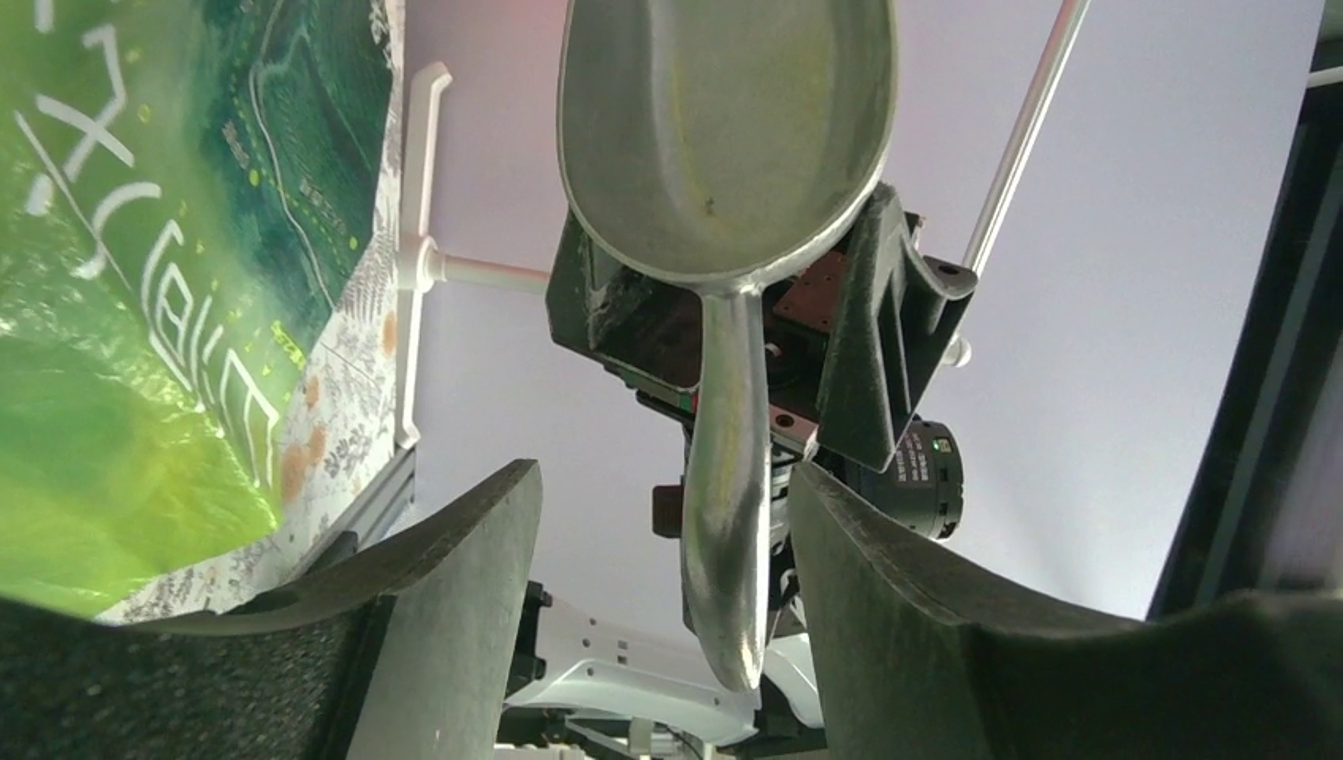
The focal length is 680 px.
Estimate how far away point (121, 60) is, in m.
0.134
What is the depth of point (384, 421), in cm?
61.6
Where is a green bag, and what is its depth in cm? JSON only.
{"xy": [194, 122], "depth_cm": 16.7}
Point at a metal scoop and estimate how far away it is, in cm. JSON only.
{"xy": [729, 95], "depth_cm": 15.7}
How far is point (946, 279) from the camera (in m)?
0.239
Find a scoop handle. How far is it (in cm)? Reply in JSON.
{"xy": [724, 518], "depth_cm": 12.8}
